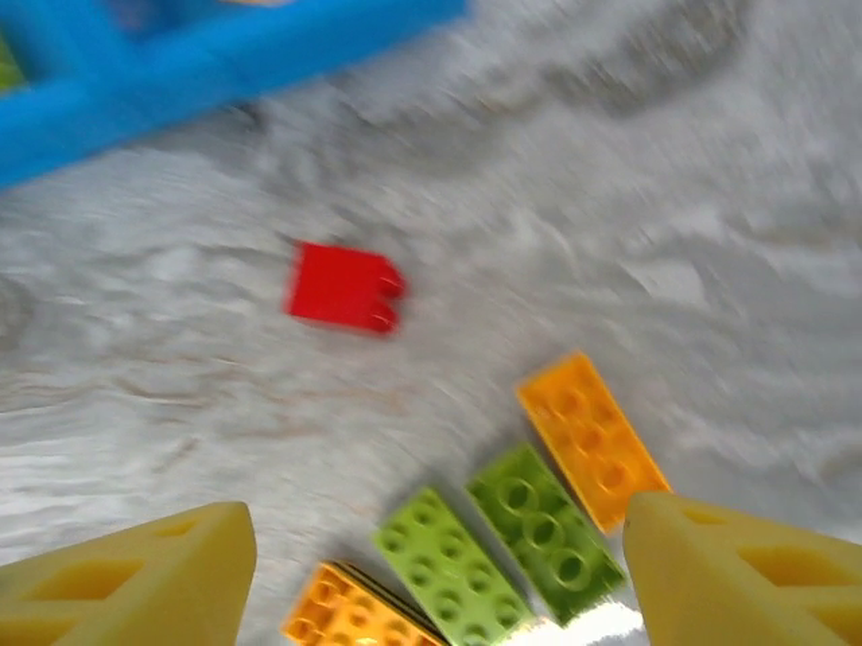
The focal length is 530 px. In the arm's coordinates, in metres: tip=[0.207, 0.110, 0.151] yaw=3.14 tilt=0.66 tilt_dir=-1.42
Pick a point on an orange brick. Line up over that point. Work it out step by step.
Orange brick: pixel (602, 458)
Spot straight below the gripper: (474, 474)
Error right in the image ≈ 0.050 m
Error up in the image ≈ 0.005 m
Image right, in the arm's axes = (cos(yaw), sin(yaw)) = (cos(3.14), sin(3.14)) = (-1.000, 0.002)
Image up, in the arm's axes = (-sin(yaw), cos(yaw)) = (-0.002, -1.000)
Move = error right · image right + error up · image up = 0.050 · (-1.000, 0.002) + 0.005 · (-0.002, -1.000) = (-0.050, -0.005) m
Goal = tip + move = (0.207, 0.110) + (-0.050, -0.005) = (0.157, 0.105) m
Distance to move = √((-0.050)² + (-0.005)²) = 0.050 m
Lined up before moving (within 0.02 m)? 0.050 ≥ 0.02, so no
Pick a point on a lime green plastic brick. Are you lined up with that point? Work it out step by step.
Lime green plastic brick: pixel (563, 557)
Spot straight below the gripper: (474, 474)
Error right in the image ≈ 0.032 m
Error up in the image ≈ -0.032 m
Image right, in the arm's axes = (cos(yaw), sin(yaw)) = (cos(3.14), sin(3.14)) = (-1.000, 0.002)
Image up, in the arm's axes = (-sin(yaw), cos(yaw)) = (-0.002, -1.000)
Move = error right · image right + error up · image up = 0.032 · (-1.000, 0.002) + (-0.032) · (-0.002, -1.000) = (-0.032, 0.032) m
Goal = tip + move = (0.207, 0.110) + (-0.032, 0.032) = (0.175, 0.142) m
Distance to move = √((-0.032)² + 0.032²) = 0.045 m
Lined up (within 0.02 m)? 0.045 ≥ 0.02, so no
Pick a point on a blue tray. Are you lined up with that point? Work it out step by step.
Blue tray: pixel (117, 70)
Spot straight below the gripper: (474, 474)
Error right in the image ≈ -0.134 m
Error up in the image ≈ 0.161 m
Image right, in the arm's axes = (cos(yaw), sin(yaw)) = (cos(3.14), sin(3.14)) = (-1.000, 0.002)
Image up, in the arm's axes = (-sin(yaw), cos(yaw)) = (-0.002, -1.000)
Move = error right · image right + error up · image up = -0.134 · (-1.000, 0.002) + 0.161 · (-0.002, -1.000) = (0.134, -0.161) m
Goal = tip + move = (0.207, 0.110) + (0.134, -0.161) = (0.341, -0.051) m
Distance to move = √(0.134² + (-0.161)²) = 0.209 m
Lined up (within 0.02 m)? 0.209 ≥ 0.02, so no
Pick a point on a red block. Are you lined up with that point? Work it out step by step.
Red block: pixel (348, 288)
Spot straight below the gripper: (474, 474)
Error right in the image ≈ -0.048 m
Error up in the image ≈ 0.074 m
Image right, in the arm's axes = (cos(yaw), sin(yaw)) = (cos(3.14), sin(3.14)) = (-1.000, 0.002)
Image up, in the arm's axes = (-sin(yaw), cos(yaw)) = (-0.002, -1.000)
Move = error right · image right + error up · image up = -0.048 · (-1.000, 0.002) + 0.074 · (-0.002, -1.000) = (0.048, -0.074) m
Goal = tip + move = (0.207, 0.110) + (0.048, -0.074) = (0.255, 0.036) m
Distance to move = √(0.048² + (-0.074)²) = 0.088 m
Lined up (within 0.02 m)? 0.088 ≥ 0.02, so no
